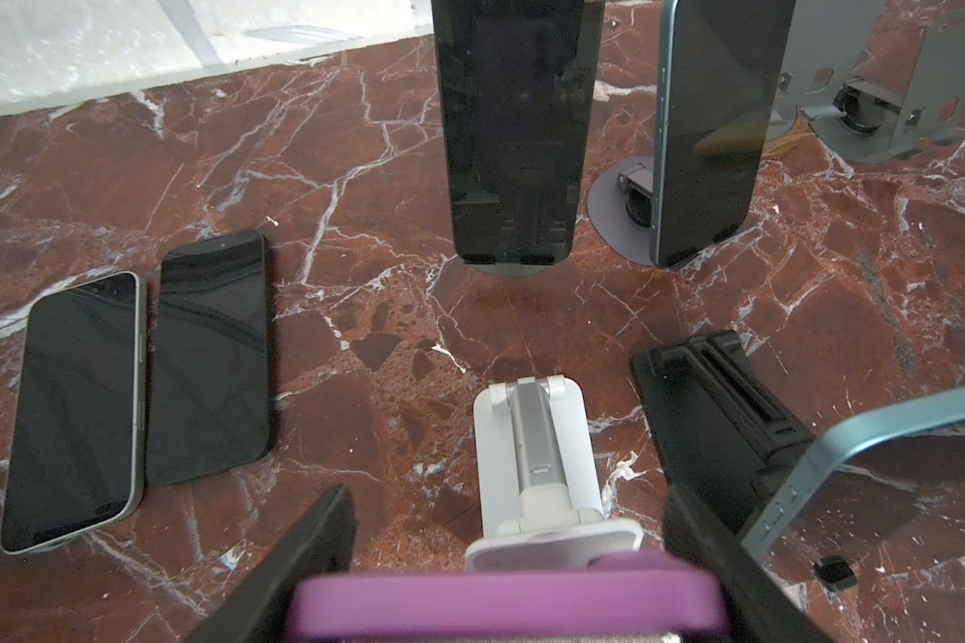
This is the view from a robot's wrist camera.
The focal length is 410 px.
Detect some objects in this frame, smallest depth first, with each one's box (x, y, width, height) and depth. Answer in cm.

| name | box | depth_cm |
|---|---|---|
| white phone stand | [466, 375, 177, 195] | 17.0 |
| black smartphone | [0, 272, 145, 282] | 23.7 |
| black phone stand | [632, 330, 182, 204] | 23.9 |
| black smartphone | [145, 231, 127, 254] | 24.8 |
| gray phone stand | [587, 157, 66, 108] | 30.5 |

